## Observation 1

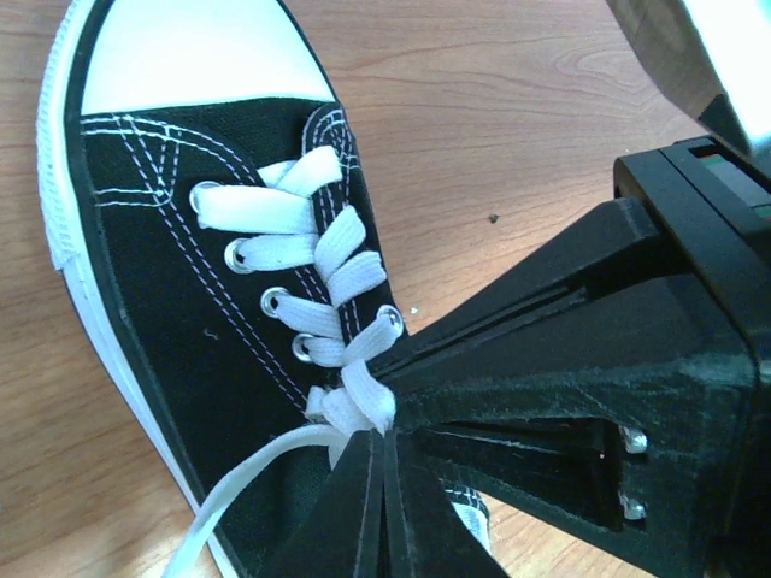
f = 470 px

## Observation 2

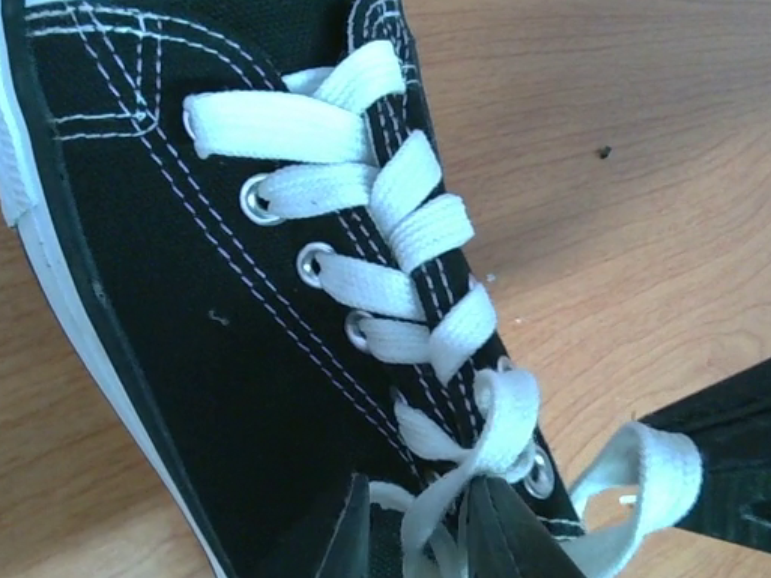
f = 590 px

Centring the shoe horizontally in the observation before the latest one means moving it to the right.
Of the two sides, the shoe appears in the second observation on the left.
